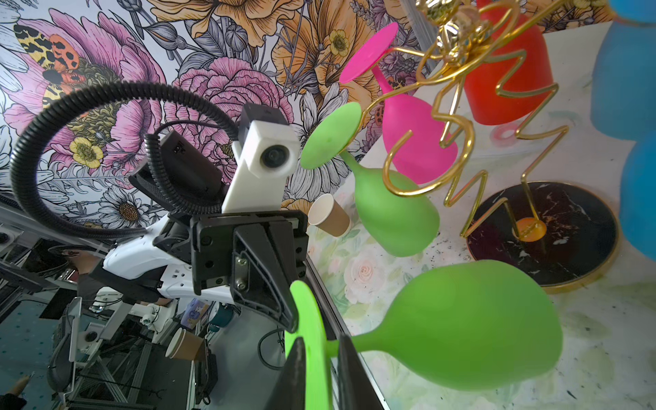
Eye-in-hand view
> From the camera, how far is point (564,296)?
It's about 27.6 cm away.
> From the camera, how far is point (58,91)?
It's about 47.9 cm away.
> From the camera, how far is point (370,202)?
It's about 25.1 cm away.
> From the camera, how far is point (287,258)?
It's about 17.1 cm away.
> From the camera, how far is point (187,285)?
It's about 41.2 cm away.
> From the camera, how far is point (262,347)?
It's about 61.1 cm away.
